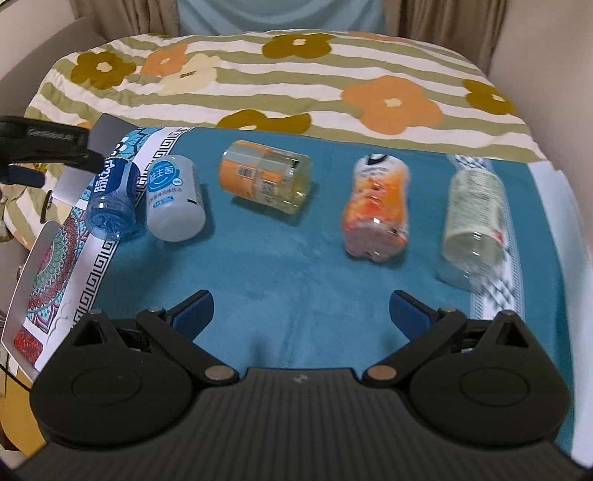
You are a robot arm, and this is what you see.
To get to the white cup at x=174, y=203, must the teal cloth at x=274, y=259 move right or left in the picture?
Left
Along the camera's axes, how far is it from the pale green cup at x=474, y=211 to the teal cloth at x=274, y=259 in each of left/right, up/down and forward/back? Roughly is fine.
18 cm left, 5 cm down and 5 cm forward
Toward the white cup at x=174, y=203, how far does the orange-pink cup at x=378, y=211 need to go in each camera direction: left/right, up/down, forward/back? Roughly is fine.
18 cm left, 1 cm up and 2 cm forward
